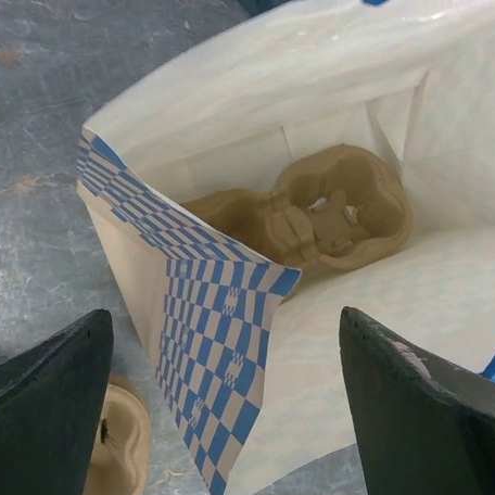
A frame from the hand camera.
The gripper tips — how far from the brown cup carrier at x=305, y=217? 25.0 centimetres
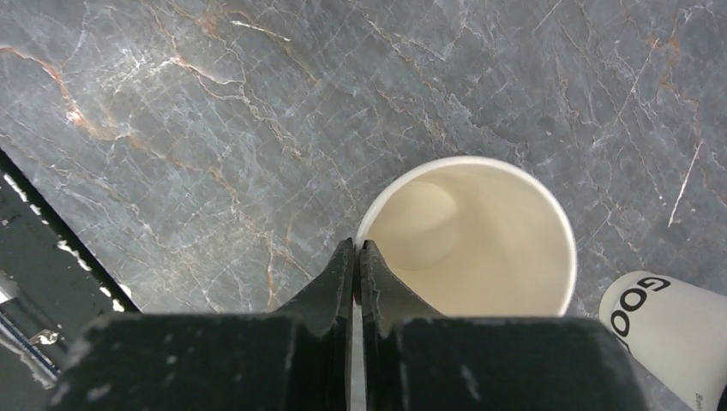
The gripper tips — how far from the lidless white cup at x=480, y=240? 8.6 centimetres
